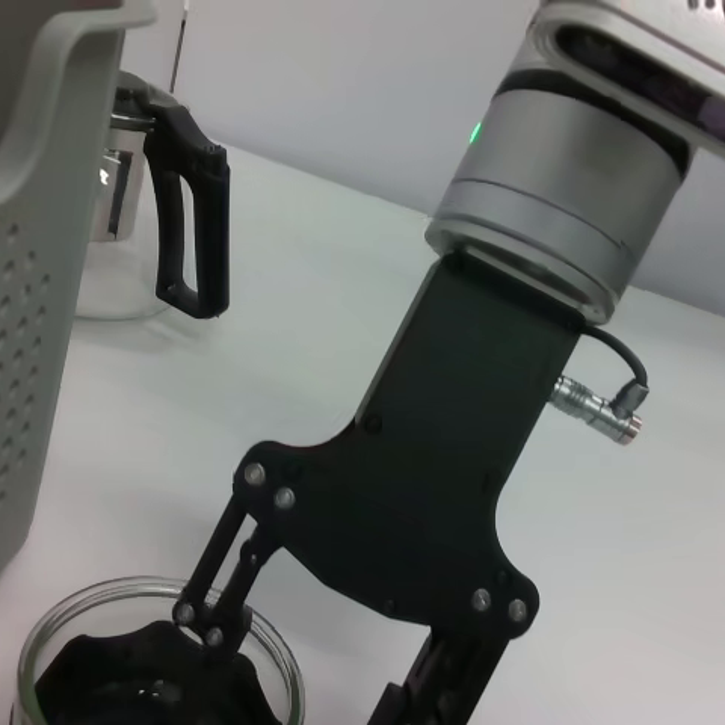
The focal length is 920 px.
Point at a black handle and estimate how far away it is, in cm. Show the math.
Pixel: (177, 147)
Edge pixels: (187, 109), (187, 313)
Size in the image = 313 - 109 = 204 px
Actual size: about 10.6 cm
Depth = focal length * actual size / size in the image = 920 * 10.6 / 204 = 47.8 cm
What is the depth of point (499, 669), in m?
0.348
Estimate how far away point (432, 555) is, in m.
0.232
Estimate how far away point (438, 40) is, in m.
0.811
